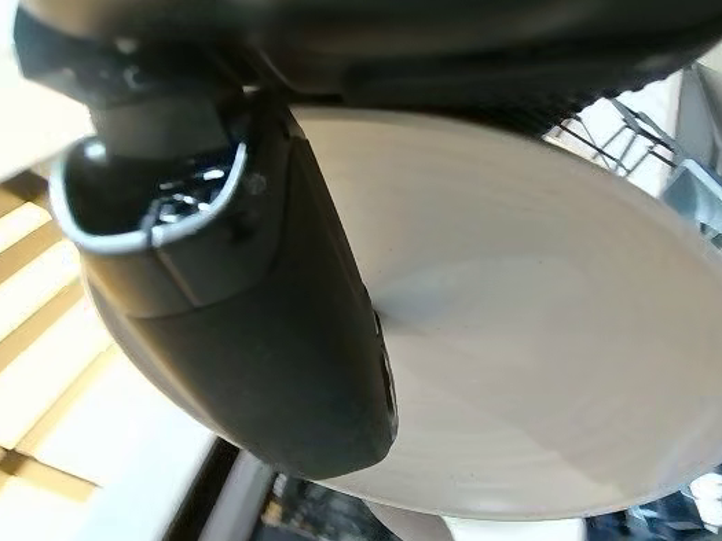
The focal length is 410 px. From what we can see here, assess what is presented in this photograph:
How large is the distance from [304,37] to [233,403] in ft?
0.178

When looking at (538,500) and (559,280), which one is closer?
(559,280)

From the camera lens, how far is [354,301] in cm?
7.2

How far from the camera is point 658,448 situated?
0.431 ft

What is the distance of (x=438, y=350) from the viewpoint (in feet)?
0.455

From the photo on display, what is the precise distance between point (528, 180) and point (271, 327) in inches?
2.21

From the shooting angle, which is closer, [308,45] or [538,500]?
[308,45]

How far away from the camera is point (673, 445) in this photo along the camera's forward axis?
127mm

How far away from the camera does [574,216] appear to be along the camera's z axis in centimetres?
8.6

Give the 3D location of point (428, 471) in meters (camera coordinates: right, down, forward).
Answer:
(0.031, 0.095, 0.187)

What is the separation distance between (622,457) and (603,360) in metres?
0.051

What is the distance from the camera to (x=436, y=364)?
0.143m

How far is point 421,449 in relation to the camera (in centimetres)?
18.1

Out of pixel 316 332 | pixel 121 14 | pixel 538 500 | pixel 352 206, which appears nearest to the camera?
pixel 121 14

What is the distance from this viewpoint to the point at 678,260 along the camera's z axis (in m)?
0.088

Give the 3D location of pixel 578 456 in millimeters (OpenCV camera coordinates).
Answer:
(84, 72, 151)

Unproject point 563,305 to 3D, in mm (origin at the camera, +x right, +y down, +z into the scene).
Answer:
(56, 10, 111)

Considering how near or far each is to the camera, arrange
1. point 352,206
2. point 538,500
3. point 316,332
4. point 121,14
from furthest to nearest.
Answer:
1. point 538,500
2. point 352,206
3. point 316,332
4. point 121,14

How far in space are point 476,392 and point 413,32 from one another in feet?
0.422

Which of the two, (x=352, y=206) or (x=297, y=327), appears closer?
(x=297, y=327)

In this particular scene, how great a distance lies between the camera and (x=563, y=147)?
0.249 ft

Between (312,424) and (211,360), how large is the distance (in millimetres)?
25

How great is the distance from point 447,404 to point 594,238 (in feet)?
0.300
